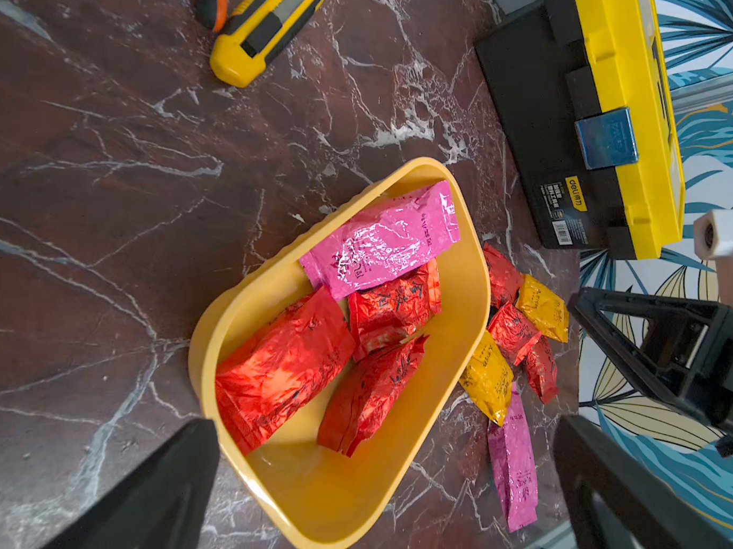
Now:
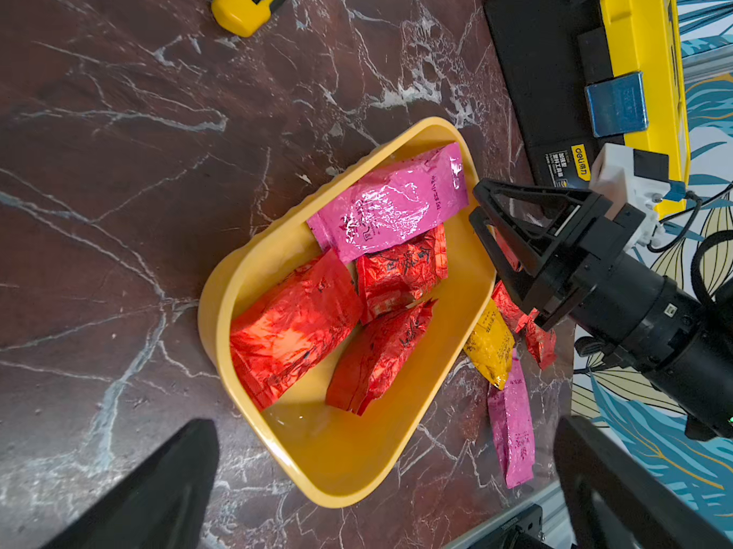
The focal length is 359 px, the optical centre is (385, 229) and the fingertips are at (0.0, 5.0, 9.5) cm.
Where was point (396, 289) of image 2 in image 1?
[389, 325]
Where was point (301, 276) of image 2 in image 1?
[292, 314]
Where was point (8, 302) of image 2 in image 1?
[4, 347]
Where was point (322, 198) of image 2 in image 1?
[314, 236]
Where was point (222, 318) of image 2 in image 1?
[209, 359]
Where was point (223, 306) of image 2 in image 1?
[210, 346]
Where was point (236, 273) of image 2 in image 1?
[226, 312]
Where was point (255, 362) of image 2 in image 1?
[244, 402]
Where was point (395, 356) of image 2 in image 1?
[386, 395]
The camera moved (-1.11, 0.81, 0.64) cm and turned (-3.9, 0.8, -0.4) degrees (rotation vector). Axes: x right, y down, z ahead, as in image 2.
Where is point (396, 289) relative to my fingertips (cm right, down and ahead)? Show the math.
In image 1: (389, 325)
Lens distortion: small
Without the rotation = (389, 325) rotated by (3.9, -0.8, 0.4) degrees = (383, 299)
Shift in x = 383 − 396 = -13 px
Pixels from centre = 383 − 385 = -2 px
Depth = (focal length × move right − pixels from centre × move ahead) ÷ shift = (359 × (-1.11) − (-2) × 0.64) ÷ (-13) = (-398.49 − (-1.28)) ÷ (-13) = -397.21 ÷ (-13) = 30.6 cm
Right of the camera ≈ 1.0 cm
Down from the camera ≈ 4.8 cm
From the fingertips = (right, down, depth) − fingertips = (1.0, 4.8, 30.6) − (0.0, 5.0, 9.5) = (1.0, -0.2, 21.1) cm
Would closing now pinch that exact spot? no
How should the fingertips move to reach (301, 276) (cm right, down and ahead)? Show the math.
In image 1: (292, 314)
Lens distortion: small
Without the rotation = (292, 314) rotated by (3.9, -0.8, 0.4) degrees = (287, 288)
Shift in x = 287 − 301 = -14 px
Pixels from centre = 287 − 385 = -98 px
Depth = (focal length × move right − pixels from centre × move ahead) ÷ shift = (359 × (-1.11) − (-98) × 0.64) ÷ (-14) = (-398.49 − (-62.72)) ÷ (-14) = -335.77 ÷ (-14) = 24.0 cm
Right of the camera = (x − centre x) × depth ÷ focal length = (301 − 385) × 24.0 ÷ 359 = -5.6 cm
Down from the camera = (y − centre y) × depth ÷ focal length = (276 − 229) × 24.0 ÷ 359 = 3.1 cm
From the fingertips = (right, down, depth) − fingertips = (-5.6, 3.1, 24.0) − (0.0, 5.0, 9.5) = (-5.6, -1.9, 14.5) cm
Would closing now pinch that exact spot? no
